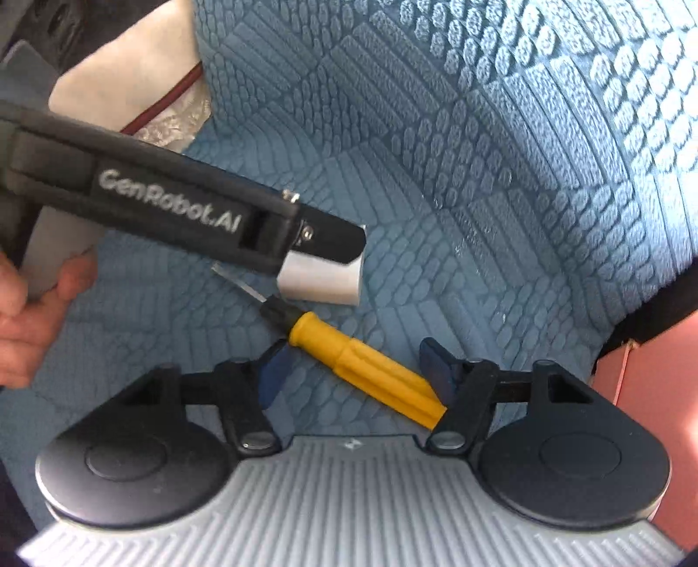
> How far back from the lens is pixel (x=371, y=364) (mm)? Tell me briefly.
Seen from the camera, pixel (x=371, y=364) lies at a depth of 141 mm.
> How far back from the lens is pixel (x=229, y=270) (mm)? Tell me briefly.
Seen from the camera, pixel (x=229, y=270) lies at a depth of 187 mm.
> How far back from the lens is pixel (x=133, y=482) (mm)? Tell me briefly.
Seen from the camera, pixel (x=133, y=482) lies at a depth of 36 mm.
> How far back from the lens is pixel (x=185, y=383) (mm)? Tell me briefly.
Seen from the camera, pixel (x=185, y=383) lies at a depth of 76 mm.
